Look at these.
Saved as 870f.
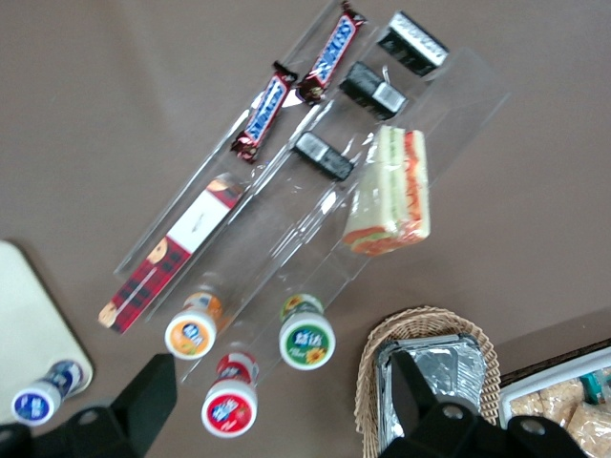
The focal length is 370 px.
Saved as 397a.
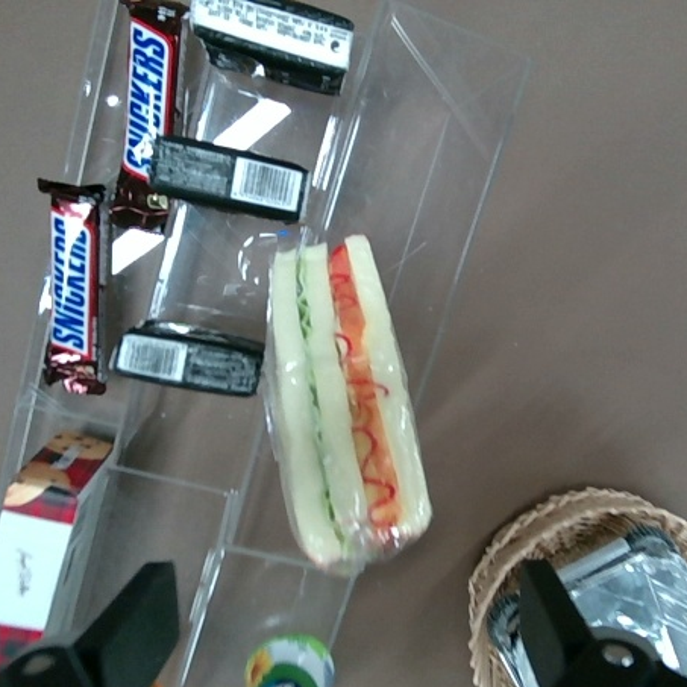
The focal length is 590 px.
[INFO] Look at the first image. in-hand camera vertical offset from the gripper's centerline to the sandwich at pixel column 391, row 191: Up: 6 centimetres
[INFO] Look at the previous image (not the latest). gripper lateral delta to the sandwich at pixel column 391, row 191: Right: 9 centimetres
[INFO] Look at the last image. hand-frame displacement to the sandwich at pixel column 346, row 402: Left: 1 centimetre / up: 3 centimetres / forward: 9 centimetres
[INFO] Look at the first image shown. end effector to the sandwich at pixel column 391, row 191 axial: 20 centimetres
